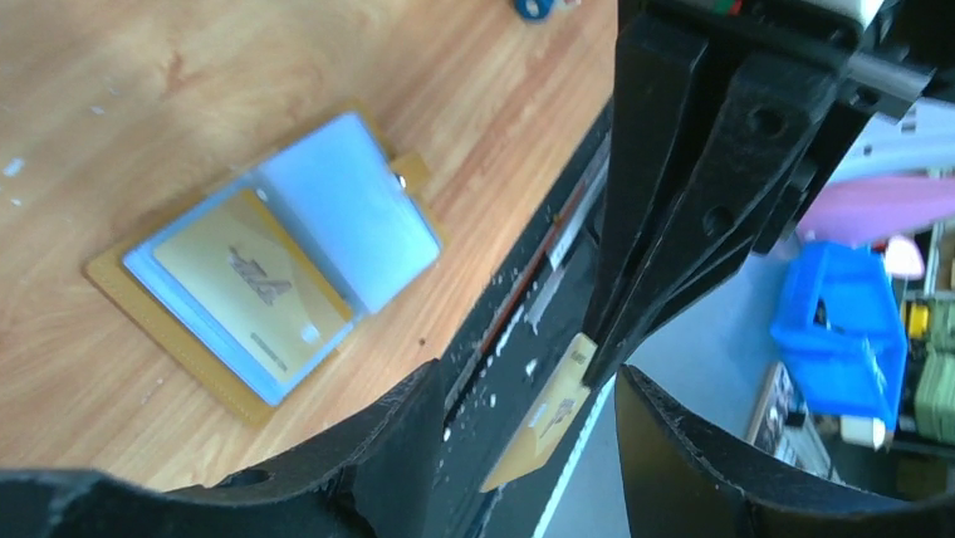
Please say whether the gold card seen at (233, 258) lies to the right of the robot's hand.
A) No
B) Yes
A
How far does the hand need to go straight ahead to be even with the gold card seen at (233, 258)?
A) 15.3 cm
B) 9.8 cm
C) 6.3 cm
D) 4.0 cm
B
